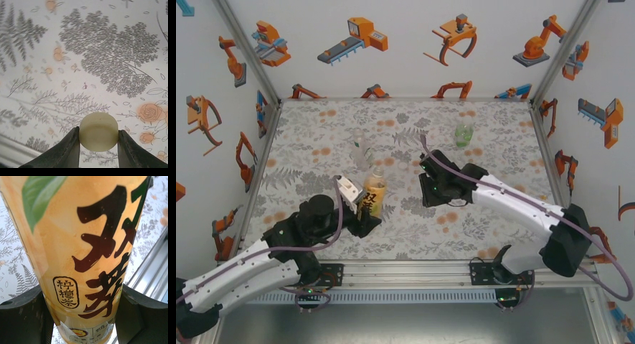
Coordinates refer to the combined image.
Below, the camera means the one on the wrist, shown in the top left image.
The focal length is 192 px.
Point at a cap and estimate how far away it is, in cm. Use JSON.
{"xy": [98, 131], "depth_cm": 13.6}
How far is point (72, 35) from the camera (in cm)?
23.4
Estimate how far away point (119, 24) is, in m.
0.22
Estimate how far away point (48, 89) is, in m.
0.27
